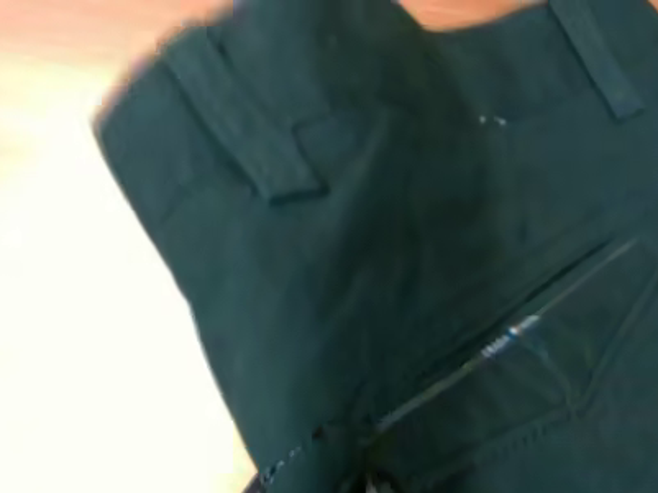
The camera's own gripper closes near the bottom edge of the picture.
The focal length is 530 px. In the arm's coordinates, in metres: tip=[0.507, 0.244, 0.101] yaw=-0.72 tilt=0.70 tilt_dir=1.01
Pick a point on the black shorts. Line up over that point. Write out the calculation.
Black shorts: at (553, 296)
Where the gripper would land: (373, 463)
Offset right in the image ~ 0.069 m
Offset up in the image ~ 0.061 m
Image right, in the arm's axes = (cos(yaw), sin(yaw)) = (cos(-0.72), sin(-0.72)) = (0.752, -0.659)
Image up, in the arm's axes = (-sin(yaw), cos(yaw)) = (0.659, 0.752)
Move = offset right * image right + offset up * image up = 0.069 * (0.752, -0.659) + 0.061 * (0.659, 0.752) = (0.092, 0.000) m
New position = tip + move = (0.507, 0.244) + (0.092, 0.000) = (0.599, 0.244) m
Distance to move = sqrt(0.092**2 + 0.000**2) = 0.092 m
Lined up before the move (within 0.02 m)? 0.092 >= 0.02, so no
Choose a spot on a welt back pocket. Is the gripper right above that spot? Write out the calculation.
Welt back pocket: at (534, 336)
Where the gripper would land: (373, 463)
Offset right in the image ~ 0.060 m
Offset up in the image ~ 0.046 m
Image right, in the arm's axes = (cos(yaw), sin(yaw)) = (cos(-0.72), sin(-0.72)) = (0.752, -0.659)
Image up, in the arm's axes = (-sin(yaw), cos(yaw)) = (0.659, 0.752)
Move = offset right * image right + offset up * image up = 0.060 * (0.752, -0.659) + 0.046 * (0.659, 0.752) = (0.075, -0.005) m
New position = tip + move = (0.507, 0.244) + (0.075, -0.005) = (0.582, 0.239) m
Distance to move = sqrt(0.075**2 + (-0.005)**2) = 0.075 m
Lined up (within 0.02 m)? 0.075 >= 0.02, so no
